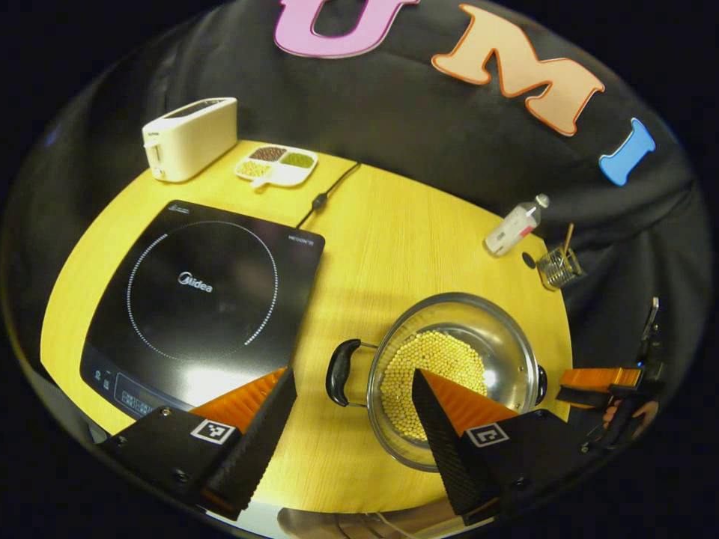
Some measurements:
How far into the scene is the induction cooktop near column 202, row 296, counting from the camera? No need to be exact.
The camera sees the induction cooktop near column 202, row 296 at a depth of 0.23 meters.

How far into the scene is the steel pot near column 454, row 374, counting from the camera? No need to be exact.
The camera sees the steel pot near column 454, row 374 at a depth of 0.29 meters.

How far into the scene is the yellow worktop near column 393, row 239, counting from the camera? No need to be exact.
The camera sees the yellow worktop near column 393, row 239 at a depth of 0.43 meters.

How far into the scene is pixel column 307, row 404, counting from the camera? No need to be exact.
The camera sees pixel column 307, row 404 at a depth of 0.23 meters.

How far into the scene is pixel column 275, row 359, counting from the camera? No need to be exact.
The camera sees pixel column 275, row 359 at a depth of 0.21 meters.

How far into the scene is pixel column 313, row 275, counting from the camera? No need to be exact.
The camera sees pixel column 313, row 275 at a depth of 0.28 meters.

